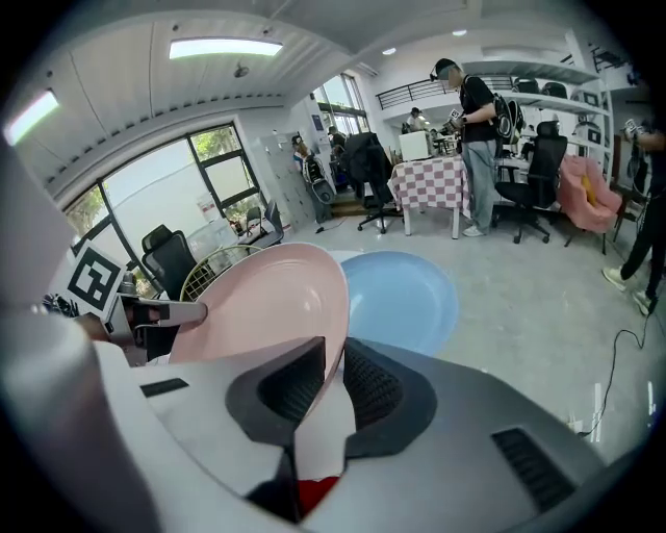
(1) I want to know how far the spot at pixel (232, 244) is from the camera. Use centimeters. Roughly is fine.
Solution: 221 cm
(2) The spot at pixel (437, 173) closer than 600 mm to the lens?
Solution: no
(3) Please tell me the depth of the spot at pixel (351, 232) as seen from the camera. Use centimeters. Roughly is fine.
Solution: 221 cm
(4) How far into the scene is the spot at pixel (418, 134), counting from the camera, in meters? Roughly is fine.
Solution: 1.11 m
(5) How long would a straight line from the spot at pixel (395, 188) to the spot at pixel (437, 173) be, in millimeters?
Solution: 420 mm
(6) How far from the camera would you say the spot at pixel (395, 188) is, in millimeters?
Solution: 1430 mm
